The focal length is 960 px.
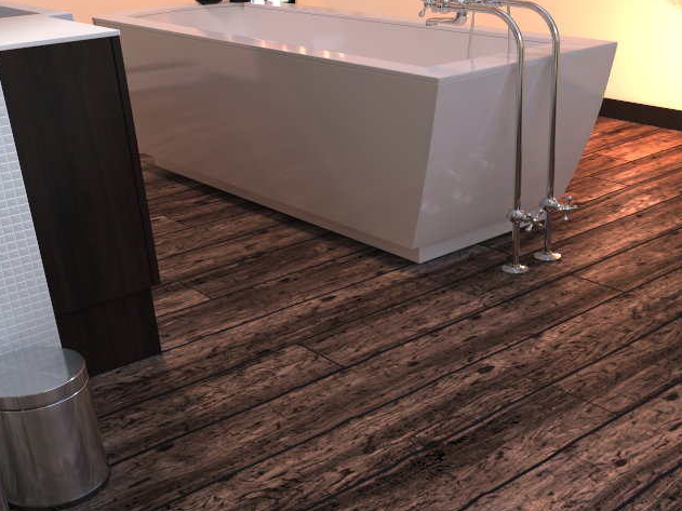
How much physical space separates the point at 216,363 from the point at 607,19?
3140 millimetres

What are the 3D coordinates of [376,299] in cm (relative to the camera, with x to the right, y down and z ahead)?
(11, 13, 287)

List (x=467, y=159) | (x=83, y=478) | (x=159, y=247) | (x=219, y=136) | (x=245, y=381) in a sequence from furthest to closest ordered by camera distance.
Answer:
(x=219, y=136) → (x=159, y=247) → (x=467, y=159) → (x=245, y=381) → (x=83, y=478)

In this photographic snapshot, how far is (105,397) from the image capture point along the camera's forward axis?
2.40 meters

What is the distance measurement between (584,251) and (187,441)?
157 cm

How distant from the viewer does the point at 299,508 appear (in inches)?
76.0

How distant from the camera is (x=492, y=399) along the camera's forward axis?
7.49 ft

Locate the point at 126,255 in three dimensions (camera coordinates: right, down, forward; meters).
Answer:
(-0.54, 0.00, 2.44)

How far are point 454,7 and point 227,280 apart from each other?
1098 mm

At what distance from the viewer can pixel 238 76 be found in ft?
11.2

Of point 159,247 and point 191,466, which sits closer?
point 191,466

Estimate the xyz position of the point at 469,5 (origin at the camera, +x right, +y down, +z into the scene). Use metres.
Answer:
(0.38, -0.74, 2.85)

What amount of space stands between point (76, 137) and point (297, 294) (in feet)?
2.98

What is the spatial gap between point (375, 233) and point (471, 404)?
968 millimetres

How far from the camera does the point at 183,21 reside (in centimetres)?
439

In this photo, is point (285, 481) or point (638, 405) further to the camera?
point (638, 405)

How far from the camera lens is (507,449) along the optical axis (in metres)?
2.08

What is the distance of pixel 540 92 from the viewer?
115 inches

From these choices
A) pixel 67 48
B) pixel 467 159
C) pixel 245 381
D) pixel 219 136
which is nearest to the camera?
pixel 67 48

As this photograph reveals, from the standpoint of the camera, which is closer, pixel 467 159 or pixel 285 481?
pixel 285 481

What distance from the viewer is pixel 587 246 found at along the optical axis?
3.19 m

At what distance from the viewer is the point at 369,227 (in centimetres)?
312

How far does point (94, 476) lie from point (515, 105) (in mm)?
1634
